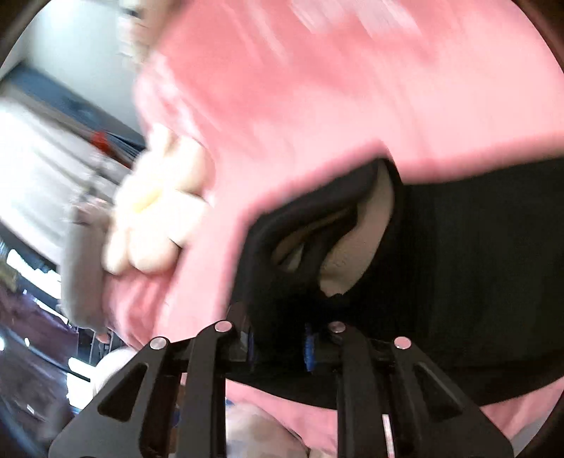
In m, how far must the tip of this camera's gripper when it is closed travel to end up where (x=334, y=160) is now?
0.244

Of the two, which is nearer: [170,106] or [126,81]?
[170,106]

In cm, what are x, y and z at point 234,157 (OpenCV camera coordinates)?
(-11.5, -18.6, 52.8)

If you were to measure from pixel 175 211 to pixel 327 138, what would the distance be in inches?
18.09

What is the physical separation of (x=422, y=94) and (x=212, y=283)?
46.7 centimetres

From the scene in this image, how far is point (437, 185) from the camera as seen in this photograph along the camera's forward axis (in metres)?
0.150

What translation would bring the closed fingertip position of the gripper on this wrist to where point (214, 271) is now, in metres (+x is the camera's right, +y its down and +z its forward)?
(-0.118, 0.037, 0.239)

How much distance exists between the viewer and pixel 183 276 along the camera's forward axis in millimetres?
501

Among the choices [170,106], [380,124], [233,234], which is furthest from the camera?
[170,106]

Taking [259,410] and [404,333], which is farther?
[259,410]

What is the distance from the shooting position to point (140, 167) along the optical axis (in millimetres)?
682

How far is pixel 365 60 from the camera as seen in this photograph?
11.04 inches

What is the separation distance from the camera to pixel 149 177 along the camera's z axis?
2.086ft

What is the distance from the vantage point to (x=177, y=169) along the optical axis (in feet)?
1.905

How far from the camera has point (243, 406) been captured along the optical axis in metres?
0.204

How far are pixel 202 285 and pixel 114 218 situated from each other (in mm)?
488

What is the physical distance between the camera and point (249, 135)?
0.475 meters

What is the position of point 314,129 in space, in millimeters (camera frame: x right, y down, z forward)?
(66, -194, 385)

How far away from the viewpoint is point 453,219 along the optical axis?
0.126 m

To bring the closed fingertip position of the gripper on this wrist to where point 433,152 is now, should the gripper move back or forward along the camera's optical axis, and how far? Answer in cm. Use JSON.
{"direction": "forward", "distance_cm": 7.0}

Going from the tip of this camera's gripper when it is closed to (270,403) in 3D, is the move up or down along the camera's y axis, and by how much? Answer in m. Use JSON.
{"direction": "down", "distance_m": 0.151}

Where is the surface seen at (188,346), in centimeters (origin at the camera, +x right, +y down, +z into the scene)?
(-3.6, 4.6, 7.2)

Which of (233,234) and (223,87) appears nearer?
(233,234)

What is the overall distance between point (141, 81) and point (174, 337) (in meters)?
0.843

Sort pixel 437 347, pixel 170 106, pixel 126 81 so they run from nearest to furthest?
pixel 437 347, pixel 170 106, pixel 126 81

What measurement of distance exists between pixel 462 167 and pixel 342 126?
231mm

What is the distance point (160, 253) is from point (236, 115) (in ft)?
1.383
